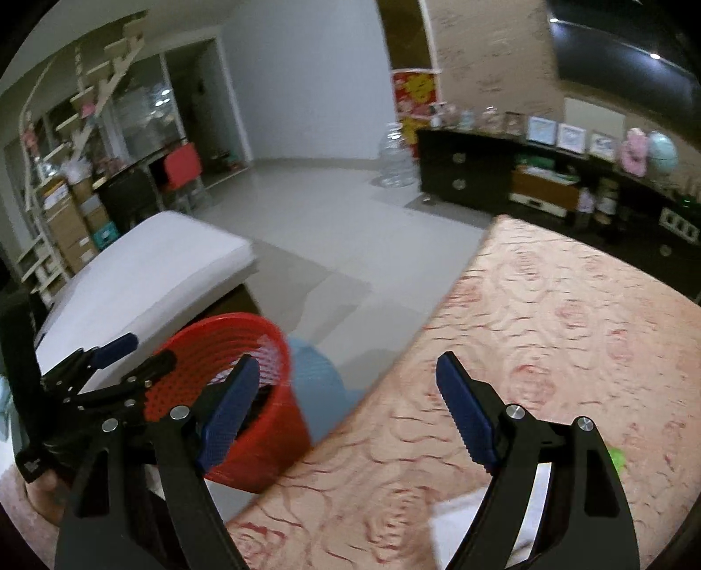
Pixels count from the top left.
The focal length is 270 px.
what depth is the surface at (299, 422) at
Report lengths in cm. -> 27.7 cm
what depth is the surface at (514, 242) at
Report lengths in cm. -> 42.7 cm
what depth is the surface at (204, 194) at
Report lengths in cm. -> 238.9 cm
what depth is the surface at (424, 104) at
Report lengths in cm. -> 145.0 cm
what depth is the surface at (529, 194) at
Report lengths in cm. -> 104.0 cm
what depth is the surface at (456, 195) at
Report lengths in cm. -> 128.5 cm
